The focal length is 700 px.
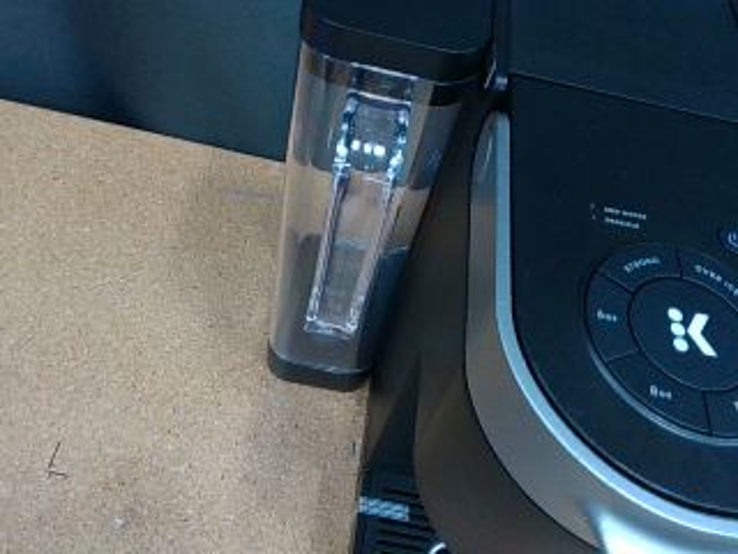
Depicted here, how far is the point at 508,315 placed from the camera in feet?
0.676

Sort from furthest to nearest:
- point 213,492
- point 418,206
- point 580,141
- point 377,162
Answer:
point 213,492 > point 418,206 > point 377,162 > point 580,141

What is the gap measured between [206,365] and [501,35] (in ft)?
1.072

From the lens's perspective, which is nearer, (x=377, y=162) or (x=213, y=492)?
(x=377, y=162)

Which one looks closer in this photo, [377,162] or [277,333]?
[377,162]

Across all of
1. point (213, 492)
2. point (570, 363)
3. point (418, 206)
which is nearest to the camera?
point (570, 363)

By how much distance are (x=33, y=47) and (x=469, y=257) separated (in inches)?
19.74

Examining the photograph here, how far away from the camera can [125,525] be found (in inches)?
17.30

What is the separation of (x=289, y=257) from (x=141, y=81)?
293mm

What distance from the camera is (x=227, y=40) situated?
0.558m

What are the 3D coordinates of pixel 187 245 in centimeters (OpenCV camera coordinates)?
(-15.4, -2.4, 56.6)

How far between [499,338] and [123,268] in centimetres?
41.2

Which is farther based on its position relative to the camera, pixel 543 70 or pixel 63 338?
pixel 63 338

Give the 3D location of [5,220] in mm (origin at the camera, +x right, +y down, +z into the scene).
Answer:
(-289, -43, 550)

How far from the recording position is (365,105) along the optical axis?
29.2 cm

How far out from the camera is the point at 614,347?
204 millimetres

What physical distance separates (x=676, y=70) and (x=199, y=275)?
0.380m

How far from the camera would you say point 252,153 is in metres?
0.642

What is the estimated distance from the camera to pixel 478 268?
0.781 feet

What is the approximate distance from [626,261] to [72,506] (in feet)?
1.229

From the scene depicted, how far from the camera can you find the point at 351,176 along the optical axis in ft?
0.943

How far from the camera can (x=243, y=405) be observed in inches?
19.60

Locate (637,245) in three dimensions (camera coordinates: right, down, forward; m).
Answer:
(0.083, -0.010, 0.228)
